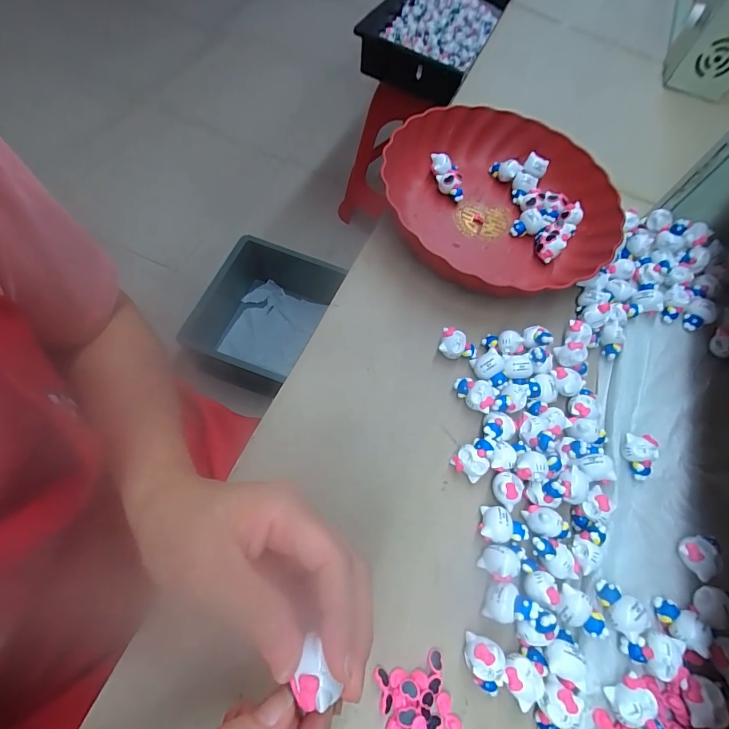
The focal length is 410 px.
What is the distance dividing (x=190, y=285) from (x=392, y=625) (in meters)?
1.178

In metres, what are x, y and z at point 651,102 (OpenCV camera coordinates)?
(0.561, -0.512, 0.792)

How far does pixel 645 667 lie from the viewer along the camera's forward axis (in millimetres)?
261

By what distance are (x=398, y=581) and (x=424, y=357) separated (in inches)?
7.06

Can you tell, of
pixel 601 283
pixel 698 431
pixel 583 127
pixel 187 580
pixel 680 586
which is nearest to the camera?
pixel 187 580

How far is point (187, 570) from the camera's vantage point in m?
0.183

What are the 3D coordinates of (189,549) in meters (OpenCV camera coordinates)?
(-0.080, 0.084, 0.185)

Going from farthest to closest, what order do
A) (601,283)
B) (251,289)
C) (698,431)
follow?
(251,289) → (601,283) → (698,431)

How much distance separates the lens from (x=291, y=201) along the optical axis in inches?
60.78

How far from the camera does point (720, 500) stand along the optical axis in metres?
0.322

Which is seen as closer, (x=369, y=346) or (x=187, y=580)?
(x=187, y=580)

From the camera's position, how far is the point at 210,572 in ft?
0.598

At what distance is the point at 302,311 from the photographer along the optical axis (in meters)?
1.187

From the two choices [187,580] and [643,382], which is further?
[643,382]

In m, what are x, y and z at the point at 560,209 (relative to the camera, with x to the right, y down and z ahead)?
(0.215, -0.170, 0.446)

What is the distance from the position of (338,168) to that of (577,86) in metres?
0.739

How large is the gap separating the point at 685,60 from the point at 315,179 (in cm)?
109.0

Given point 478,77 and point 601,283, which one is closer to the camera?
point 601,283

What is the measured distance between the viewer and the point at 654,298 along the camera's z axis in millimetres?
387

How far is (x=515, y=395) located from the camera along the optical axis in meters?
0.331

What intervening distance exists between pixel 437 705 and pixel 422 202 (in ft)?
1.442

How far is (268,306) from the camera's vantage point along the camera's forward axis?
118.8 cm

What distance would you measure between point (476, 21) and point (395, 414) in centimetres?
102.9
